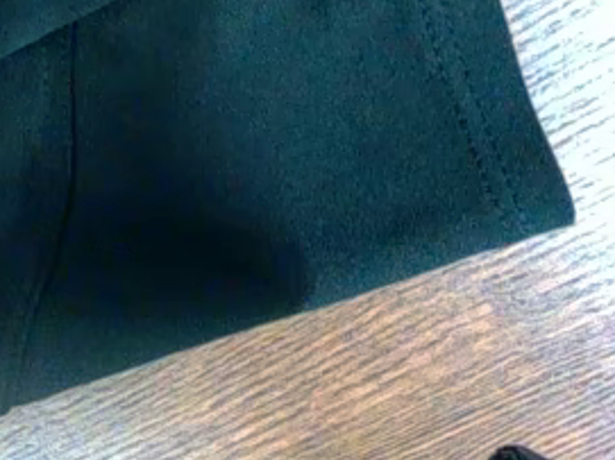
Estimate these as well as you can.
**Question:** I need to know: is the surface at [327, 89] over 9.9 centimeters from the camera?
**Answer:** yes

**Question:** depth from camera for the surface at [350, 23]
**Answer:** 12.3 centimeters

**Question:** Camera distance of the surface at [502, 189]?
**Answer:** 13.7 centimeters

**Question:** Find which of the surface at [604, 297] and the surface at [398, 96] lies farther from the camera.
**Answer:** the surface at [604, 297]

**Question:** Quick one: depth of the surface at [87, 14]?
**Answer:** 11.9 centimeters

**Question:** Give the depth of the surface at [214, 35] relative to the camera.
**Answer:** 12.2 centimeters

**Question:** Let me check the distance from the surface at [87, 14] to the surface at [214, 35].
**Answer:** 2.2 centimeters

